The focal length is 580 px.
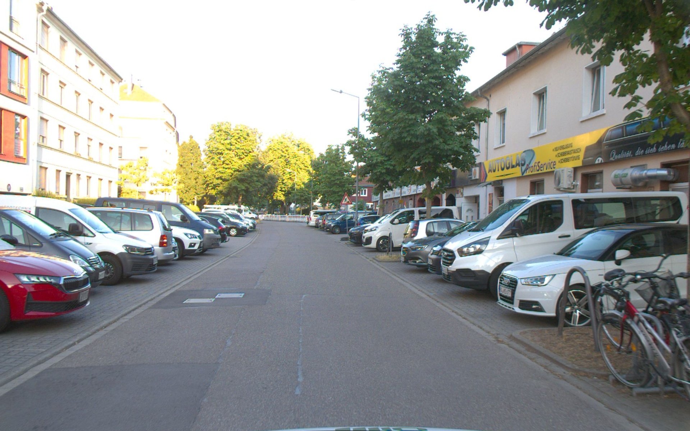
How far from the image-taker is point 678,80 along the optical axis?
26.2 ft

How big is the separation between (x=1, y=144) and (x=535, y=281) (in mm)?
33328

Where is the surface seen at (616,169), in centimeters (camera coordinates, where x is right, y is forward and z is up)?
(814, 1774, 125)

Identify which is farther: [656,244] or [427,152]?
[427,152]

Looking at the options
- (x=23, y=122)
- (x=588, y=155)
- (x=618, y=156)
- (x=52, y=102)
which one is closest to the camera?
(x=618, y=156)

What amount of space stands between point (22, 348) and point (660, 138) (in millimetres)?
8318

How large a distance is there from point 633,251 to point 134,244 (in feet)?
33.3

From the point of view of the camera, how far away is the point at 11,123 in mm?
33686

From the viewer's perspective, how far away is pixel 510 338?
7930 millimetres

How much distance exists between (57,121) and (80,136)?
17.5 feet

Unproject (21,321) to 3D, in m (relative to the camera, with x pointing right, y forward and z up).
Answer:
(-4.14, 7.29, -1.31)

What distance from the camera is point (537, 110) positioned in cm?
2436

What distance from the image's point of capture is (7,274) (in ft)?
24.0

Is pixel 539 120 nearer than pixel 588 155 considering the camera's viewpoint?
No

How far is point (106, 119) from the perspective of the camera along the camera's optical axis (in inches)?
2096

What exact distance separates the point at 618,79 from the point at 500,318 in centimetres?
400

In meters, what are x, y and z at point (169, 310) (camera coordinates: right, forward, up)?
(-3.14, 10.03, -1.63)

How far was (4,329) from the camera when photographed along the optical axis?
23.9 ft

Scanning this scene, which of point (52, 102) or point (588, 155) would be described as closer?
point (588, 155)

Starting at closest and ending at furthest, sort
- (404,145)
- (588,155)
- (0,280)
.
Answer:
(0,280) < (588,155) < (404,145)

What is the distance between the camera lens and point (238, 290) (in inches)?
492

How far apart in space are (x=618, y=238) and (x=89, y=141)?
156 feet

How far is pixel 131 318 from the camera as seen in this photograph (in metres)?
9.27
